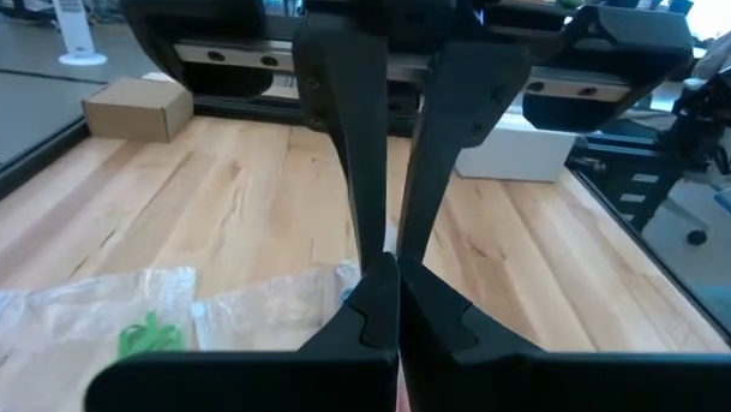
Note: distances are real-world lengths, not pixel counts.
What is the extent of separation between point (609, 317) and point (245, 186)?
0.416m

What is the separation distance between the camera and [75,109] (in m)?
2.206

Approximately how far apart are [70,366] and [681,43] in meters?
0.371

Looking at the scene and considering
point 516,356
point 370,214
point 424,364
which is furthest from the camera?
point 370,214

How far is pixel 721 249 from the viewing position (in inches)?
67.73

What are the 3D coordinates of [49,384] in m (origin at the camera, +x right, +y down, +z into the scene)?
(-0.208, 0.118, 0.250)

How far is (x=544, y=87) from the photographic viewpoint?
0.497ft

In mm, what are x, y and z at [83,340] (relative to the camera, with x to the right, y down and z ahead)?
(-207, 98, 278)

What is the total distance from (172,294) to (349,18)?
0.937 feet

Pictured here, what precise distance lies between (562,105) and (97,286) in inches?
14.31

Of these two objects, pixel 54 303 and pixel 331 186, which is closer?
pixel 54 303

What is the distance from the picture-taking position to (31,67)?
264.1 centimetres

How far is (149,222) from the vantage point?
1.304ft

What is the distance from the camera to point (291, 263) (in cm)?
37.7

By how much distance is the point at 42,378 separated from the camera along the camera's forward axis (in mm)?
252

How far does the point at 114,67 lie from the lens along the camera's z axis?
9.315 feet

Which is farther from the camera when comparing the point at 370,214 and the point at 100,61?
the point at 100,61

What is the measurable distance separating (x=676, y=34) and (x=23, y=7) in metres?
4.680

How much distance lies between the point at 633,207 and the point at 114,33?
14.202 feet

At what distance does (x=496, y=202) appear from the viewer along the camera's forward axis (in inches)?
20.51

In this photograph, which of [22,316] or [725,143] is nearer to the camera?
[22,316]

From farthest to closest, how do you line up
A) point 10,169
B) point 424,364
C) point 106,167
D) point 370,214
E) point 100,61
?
1. point 100,61
2. point 106,167
3. point 10,169
4. point 370,214
5. point 424,364

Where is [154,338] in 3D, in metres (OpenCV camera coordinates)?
(-0.156, 0.098, 0.283)
